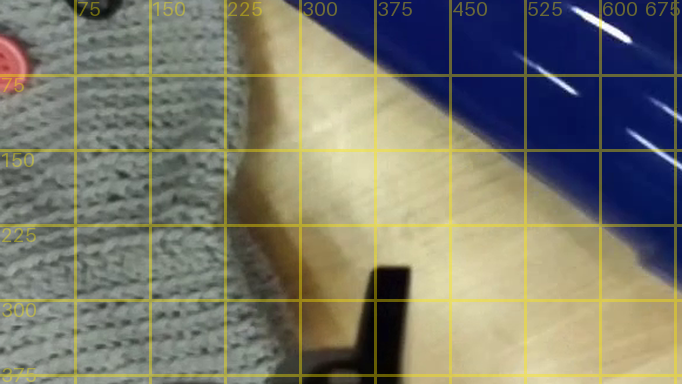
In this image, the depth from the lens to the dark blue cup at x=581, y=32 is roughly 18.6 centimeters.
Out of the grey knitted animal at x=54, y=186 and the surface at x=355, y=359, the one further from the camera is the grey knitted animal at x=54, y=186.
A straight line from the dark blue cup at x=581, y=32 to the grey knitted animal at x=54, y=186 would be 18.3 centimeters long.
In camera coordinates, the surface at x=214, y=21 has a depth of 27.3 centimeters.
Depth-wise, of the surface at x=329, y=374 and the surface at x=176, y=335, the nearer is the surface at x=329, y=374.
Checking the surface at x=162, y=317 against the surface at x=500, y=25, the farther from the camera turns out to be the surface at x=162, y=317.
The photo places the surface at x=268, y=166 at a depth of 30.4 centimeters.
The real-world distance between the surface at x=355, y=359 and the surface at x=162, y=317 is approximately 17.4 centimeters.
